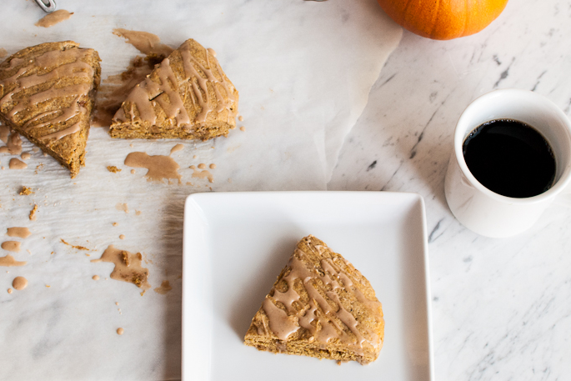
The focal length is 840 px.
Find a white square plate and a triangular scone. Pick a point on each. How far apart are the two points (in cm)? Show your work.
White square plate: pixel (249, 274), depth ≈ 65.4 cm
Triangular scone: pixel (319, 308), depth ≈ 62.4 cm
Gap across the image ≈ 5.7 cm
Depth gap = 65.4 - 62.4 = 3.0 cm
Distance = sqrt(gap across the image^2 + depth gap^2) = sqrt(5.7^2 + 3.0^2) = 6.4 cm
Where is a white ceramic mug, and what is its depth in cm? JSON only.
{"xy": [513, 209], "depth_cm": 60.2}
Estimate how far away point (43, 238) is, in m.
0.66
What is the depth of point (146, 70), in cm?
70.3
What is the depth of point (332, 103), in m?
0.69
